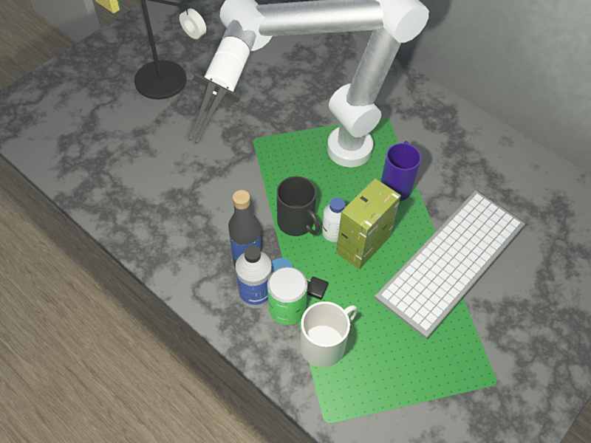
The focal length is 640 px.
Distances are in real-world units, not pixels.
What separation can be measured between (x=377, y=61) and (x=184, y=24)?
0.423 meters

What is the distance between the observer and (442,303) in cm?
126.6

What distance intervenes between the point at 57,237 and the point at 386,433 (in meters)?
1.663

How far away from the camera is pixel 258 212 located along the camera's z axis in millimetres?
1399

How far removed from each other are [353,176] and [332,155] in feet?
0.224

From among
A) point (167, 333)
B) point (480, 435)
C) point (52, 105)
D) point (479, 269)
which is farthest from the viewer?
point (167, 333)

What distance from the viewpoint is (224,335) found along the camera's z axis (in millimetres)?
1241

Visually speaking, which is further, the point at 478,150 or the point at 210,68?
the point at 478,150

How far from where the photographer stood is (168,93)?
5.150 ft

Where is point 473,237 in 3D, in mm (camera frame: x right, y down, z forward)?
(377, 34, 1351)

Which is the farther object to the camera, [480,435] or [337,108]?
[337,108]

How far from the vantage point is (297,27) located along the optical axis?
4.094 ft

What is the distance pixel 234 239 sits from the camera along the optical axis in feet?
3.983

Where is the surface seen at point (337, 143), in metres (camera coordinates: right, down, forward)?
(0.095, -0.178, 1.462)

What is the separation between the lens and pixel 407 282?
4.233 feet

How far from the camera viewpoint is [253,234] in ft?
3.943

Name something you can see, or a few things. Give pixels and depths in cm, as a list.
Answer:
- bottle (332, 218): 129.5 cm
- mug (325, 331): 124.3 cm

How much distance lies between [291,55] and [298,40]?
0.196 feet
